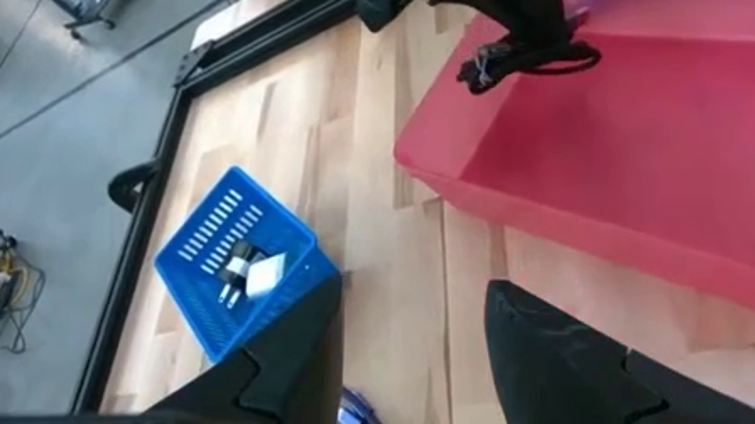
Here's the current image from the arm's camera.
Q1. With pixel x increasing to the right, is the pink bin at column 696, row 159's x-coordinate minus the image centre's x positive or negative?
A1. positive

Q2. Suppose a fan blew on the pink bin at column 696, row 159 from the side that faces away from the centre of the picture. Which way would it get pushed, right or left?
A2. left

